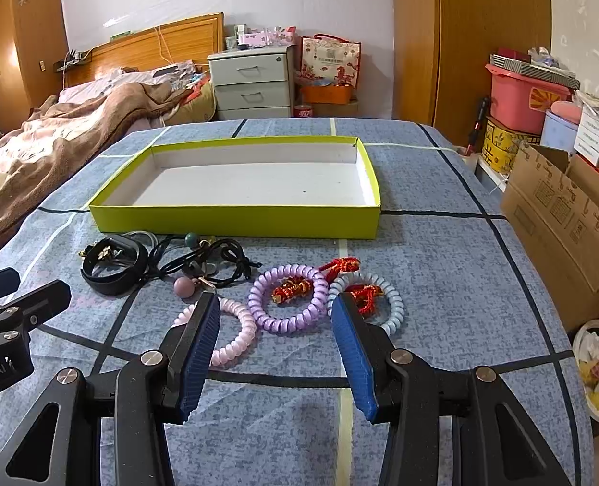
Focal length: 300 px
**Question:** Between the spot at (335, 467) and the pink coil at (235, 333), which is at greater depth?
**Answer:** the pink coil at (235, 333)

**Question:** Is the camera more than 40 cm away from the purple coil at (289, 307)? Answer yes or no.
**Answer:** no

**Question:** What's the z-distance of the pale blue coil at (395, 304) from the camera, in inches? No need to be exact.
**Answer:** 7 in

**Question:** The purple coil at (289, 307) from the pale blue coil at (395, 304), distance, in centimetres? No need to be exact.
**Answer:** 7 cm

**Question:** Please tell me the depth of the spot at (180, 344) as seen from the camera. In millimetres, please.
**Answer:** 81 mm

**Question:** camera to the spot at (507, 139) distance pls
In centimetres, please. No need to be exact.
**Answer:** 81 cm

